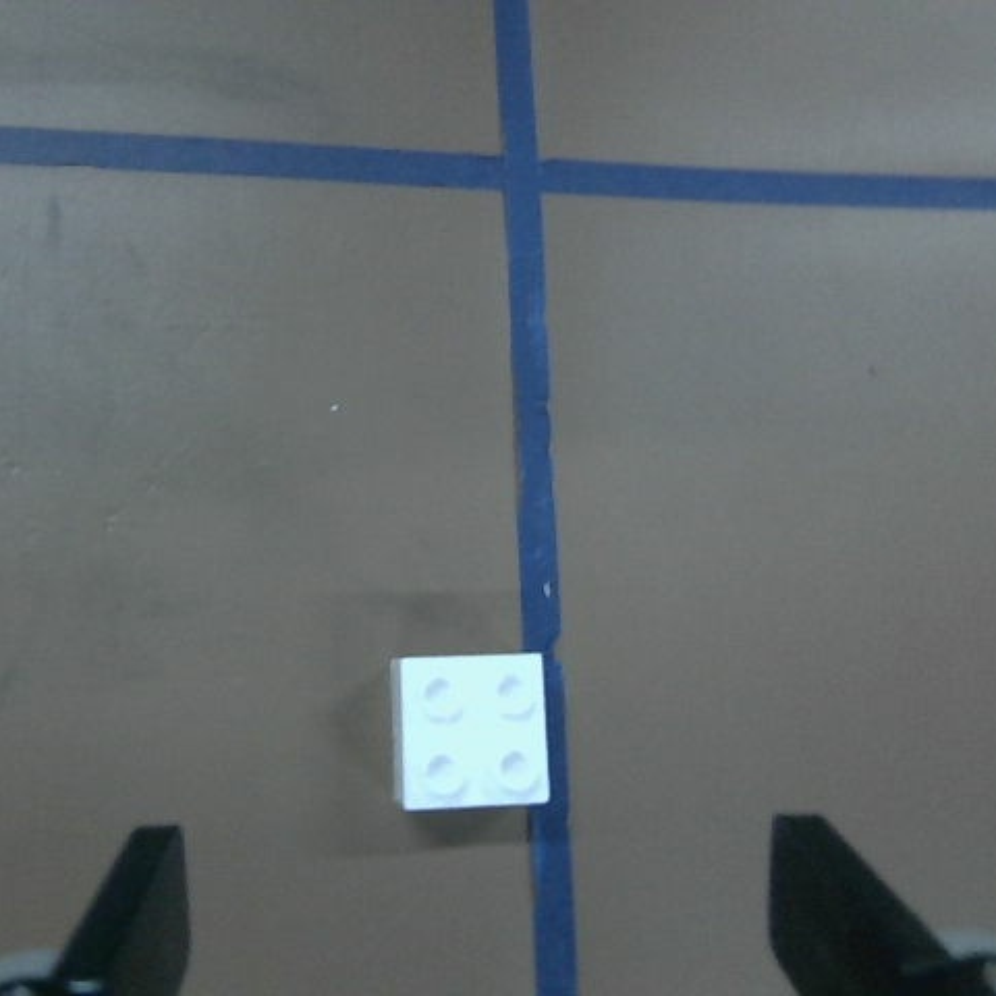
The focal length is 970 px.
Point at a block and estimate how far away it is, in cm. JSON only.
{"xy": [467, 714], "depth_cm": 21.1}
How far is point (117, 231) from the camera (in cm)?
24.1
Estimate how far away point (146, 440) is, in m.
0.233
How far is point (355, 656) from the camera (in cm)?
23.2
